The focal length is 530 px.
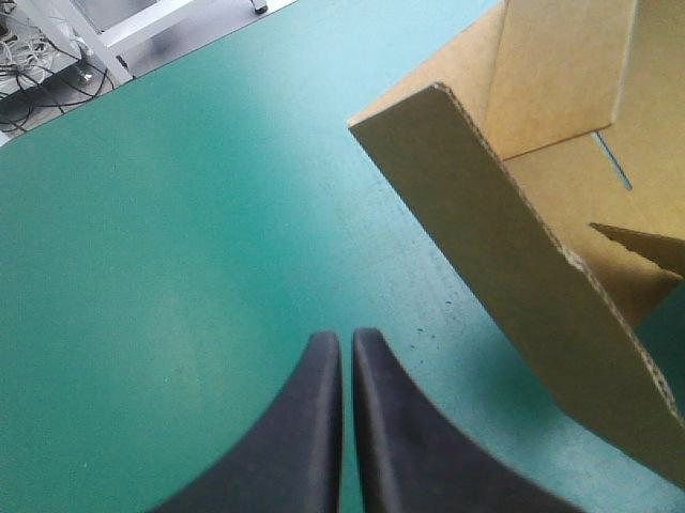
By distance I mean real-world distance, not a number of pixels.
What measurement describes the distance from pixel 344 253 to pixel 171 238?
174 mm

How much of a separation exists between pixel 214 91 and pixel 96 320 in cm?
27.2

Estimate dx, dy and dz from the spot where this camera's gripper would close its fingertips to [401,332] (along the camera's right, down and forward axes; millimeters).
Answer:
(47, 47, 284)

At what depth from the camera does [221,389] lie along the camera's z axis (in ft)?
1.375

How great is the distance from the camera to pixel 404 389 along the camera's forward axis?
0.291 ft

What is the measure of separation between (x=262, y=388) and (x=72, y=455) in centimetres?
16.3

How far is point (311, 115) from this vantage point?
53.3cm

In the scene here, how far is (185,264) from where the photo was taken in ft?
1.599

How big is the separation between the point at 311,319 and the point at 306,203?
0.112m

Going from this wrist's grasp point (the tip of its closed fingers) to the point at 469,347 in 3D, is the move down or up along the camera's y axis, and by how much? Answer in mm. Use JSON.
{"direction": "down", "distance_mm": 54}

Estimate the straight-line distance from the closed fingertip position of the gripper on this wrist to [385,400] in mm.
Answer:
35

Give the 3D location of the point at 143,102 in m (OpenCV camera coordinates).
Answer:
(-0.223, -0.148, 0.613)

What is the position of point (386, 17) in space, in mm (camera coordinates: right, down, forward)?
(52, -228, 569)

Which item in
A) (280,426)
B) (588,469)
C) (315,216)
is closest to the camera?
(280,426)

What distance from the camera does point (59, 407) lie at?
44.9 centimetres

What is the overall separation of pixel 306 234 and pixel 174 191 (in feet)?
0.514

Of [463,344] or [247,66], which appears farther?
[247,66]

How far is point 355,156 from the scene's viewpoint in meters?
0.494

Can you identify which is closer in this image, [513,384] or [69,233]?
[513,384]

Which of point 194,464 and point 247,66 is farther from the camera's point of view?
point 247,66

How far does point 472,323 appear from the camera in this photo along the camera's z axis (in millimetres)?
394

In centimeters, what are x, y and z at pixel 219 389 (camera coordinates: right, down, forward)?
(-9.3, 12.6, 41.9)

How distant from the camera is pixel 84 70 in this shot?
6.669 ft

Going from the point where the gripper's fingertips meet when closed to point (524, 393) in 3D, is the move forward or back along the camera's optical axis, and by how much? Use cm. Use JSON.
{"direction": "forward", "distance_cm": 24.1}

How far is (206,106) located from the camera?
58.2 centimetres

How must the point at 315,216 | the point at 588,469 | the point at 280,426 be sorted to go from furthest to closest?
the point at 315,216 > the point at 588,469 > the point at 280,426

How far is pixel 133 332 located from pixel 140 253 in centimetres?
7.9
